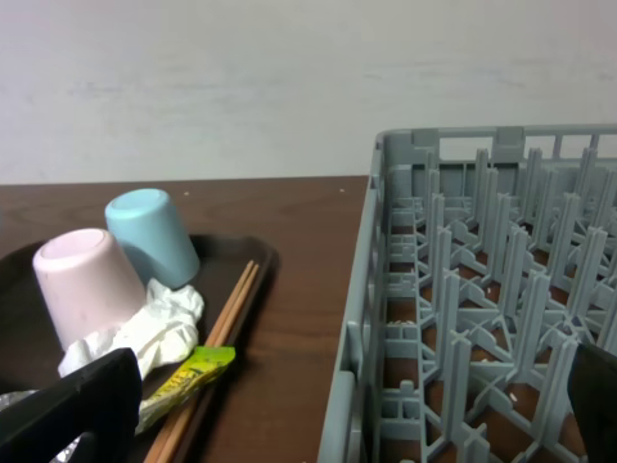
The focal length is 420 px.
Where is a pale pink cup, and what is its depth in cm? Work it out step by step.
Position in the image: (91, 284)
Edges: (65, 234), (107, 327)
Size in pixels = sqrt((107 - 65)^2 + (327 - 234)^2) = 102 px
True size: about 8.1 cm
Depth = focal length * true size / size in pixels = 420 * 8.1 / 102 = 33.4 cm
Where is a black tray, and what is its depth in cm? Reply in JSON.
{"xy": [5, 349], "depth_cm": 34.6}
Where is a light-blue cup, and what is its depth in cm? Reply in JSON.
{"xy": [148, 230], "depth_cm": 37.0}
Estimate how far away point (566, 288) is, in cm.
36.2
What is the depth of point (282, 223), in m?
0.506
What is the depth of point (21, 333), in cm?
36.0
